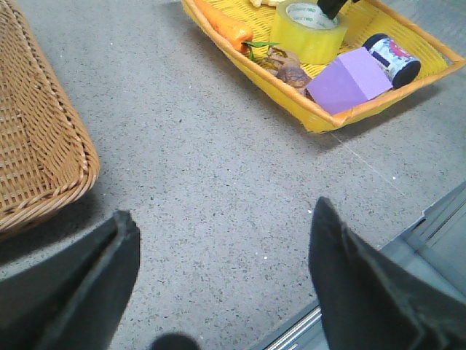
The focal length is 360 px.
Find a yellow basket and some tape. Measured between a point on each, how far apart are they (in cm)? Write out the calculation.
Yellow basket: at (371, 17), depth ≈ 57.6 cm
Tape: at (303, 30), depth ≈ 50.3 cm
Gap across the image ≈ 13.2 cm
Depth gap = 57.6 − 50.3 = 7.3 cm
Straight-line distance = √(gap across the image² + depth gap²) = √(13.2² + 7.3²) = 15.1 cm
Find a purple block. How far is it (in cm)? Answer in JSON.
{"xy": [353, 79], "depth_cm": 39.2}
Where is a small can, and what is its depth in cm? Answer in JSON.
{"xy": [400, 65], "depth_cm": 48.7}
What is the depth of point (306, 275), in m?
0.308
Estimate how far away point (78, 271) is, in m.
0.078
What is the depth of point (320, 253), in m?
0.107
